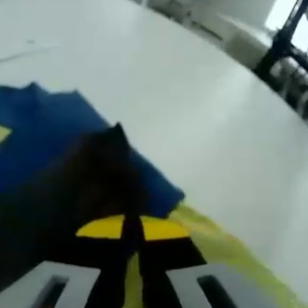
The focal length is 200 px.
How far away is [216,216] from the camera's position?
16.4 cm

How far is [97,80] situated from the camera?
218mm

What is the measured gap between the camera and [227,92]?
321mm

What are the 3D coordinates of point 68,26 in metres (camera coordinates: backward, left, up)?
(-0.295, 0.158, 0.242)

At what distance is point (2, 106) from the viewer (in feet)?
0.46

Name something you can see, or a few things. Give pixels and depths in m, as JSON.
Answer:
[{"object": "garment", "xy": [40, 166], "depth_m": 0.130}]

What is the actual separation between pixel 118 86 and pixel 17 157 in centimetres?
14.4

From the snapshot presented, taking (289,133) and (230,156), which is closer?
(230,156)

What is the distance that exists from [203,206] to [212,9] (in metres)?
4.95

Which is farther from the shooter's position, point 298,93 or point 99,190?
point 298,93

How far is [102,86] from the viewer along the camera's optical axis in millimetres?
215

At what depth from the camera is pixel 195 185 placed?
17.7 centimetres

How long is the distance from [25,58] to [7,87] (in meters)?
0.08

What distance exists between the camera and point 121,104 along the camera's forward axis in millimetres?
208

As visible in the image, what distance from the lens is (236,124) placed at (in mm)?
266

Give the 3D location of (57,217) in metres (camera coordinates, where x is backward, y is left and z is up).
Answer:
(-0.112, 0.060, -0.043)

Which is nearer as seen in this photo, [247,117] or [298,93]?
[247,117]

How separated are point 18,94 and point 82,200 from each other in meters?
0.12
